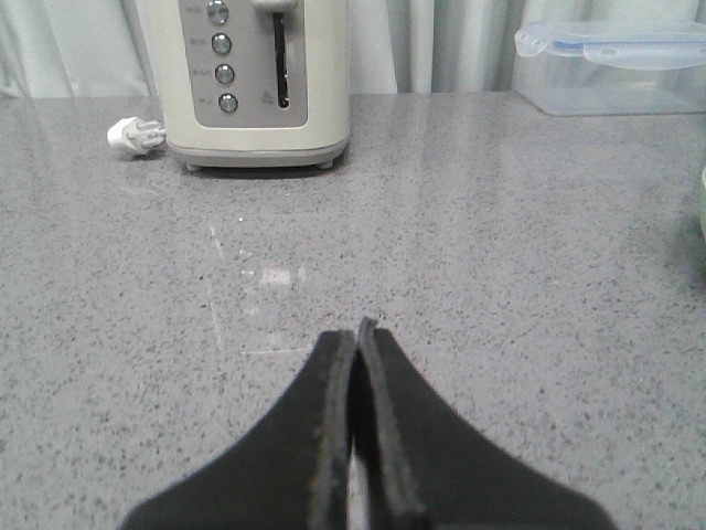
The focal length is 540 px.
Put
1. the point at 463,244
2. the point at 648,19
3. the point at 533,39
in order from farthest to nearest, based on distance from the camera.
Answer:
1. the point at 648,19
2. the point at 533,39
3. the point at 463,244

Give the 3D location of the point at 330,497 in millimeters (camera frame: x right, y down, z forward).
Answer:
(-3, 30, 64)

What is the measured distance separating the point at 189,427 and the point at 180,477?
0.023 metres

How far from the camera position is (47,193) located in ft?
1.348

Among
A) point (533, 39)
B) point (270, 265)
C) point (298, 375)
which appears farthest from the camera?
point (533, 39)

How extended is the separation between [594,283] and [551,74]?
1.056ft

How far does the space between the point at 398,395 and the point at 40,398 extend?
0.208m

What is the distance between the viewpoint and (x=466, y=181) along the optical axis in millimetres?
433

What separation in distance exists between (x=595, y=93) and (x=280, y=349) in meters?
0.462

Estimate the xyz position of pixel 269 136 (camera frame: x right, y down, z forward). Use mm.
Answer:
(-64, -79, 411)

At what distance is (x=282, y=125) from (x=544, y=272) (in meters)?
0.216

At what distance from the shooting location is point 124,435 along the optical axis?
218 mm

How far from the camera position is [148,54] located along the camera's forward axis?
622 mm

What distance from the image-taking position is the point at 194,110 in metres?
0.402

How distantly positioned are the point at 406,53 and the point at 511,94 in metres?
0.136

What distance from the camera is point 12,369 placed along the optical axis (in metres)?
0.250

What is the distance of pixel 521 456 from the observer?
210 mm

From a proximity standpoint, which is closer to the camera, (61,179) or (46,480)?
(46,480)

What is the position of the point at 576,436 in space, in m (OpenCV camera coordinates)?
(0.089, 0.079, 0.218)

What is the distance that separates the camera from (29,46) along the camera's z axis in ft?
1.999

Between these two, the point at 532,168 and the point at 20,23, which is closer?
the point at 532,168

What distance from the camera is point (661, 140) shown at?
51.5 centimetres

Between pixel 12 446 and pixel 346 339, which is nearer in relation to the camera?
pixel 346 339
